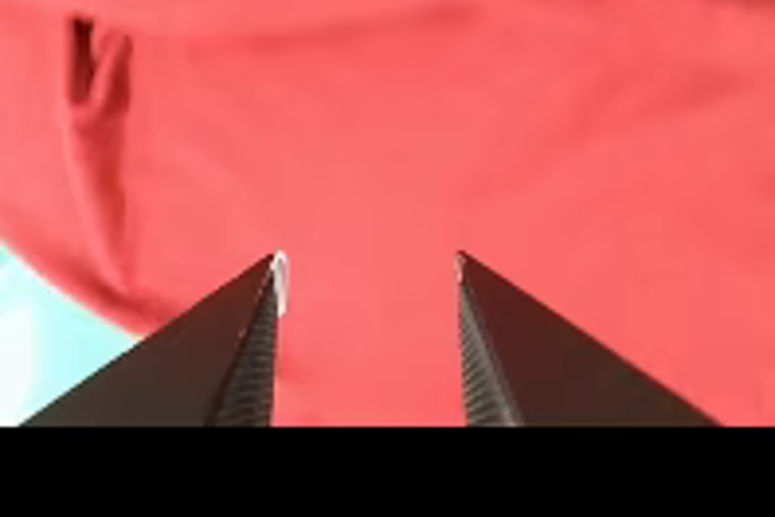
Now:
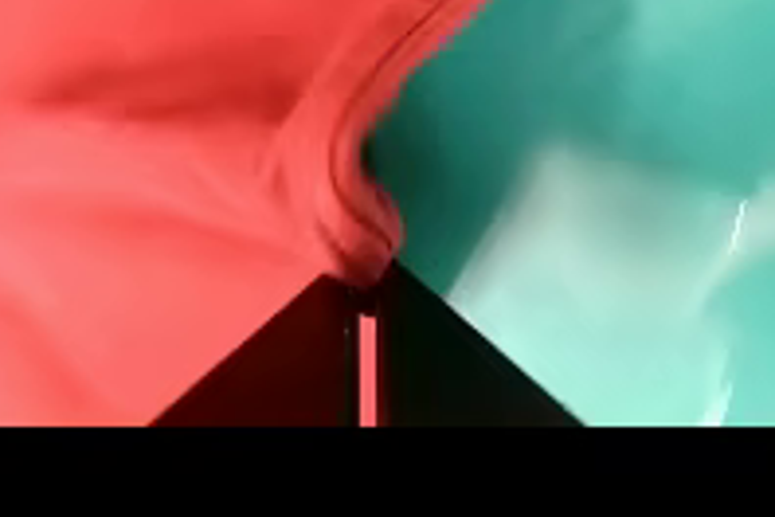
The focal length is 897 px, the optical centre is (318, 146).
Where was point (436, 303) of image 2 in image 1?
on the gripper
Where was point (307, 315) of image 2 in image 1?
on the gripper
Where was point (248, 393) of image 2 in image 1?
on the gripper
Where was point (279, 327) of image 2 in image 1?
on the gripper
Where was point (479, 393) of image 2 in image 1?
on the gripper
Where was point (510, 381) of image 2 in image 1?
on the gripper
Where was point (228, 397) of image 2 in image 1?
on the gripper
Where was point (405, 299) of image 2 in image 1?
on the gripper
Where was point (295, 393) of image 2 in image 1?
on the gripper
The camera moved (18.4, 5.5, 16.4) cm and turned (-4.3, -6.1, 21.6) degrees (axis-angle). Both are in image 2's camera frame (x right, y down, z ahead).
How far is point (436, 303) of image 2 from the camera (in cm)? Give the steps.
Same point in image 1: it moves with the camera, so can't triangulate
Depth ~ 14.1 cm
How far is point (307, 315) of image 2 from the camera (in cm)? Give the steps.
Same point in image 1: it moves with the camera, so can't triangulate
Depth ~ 13.6 cm
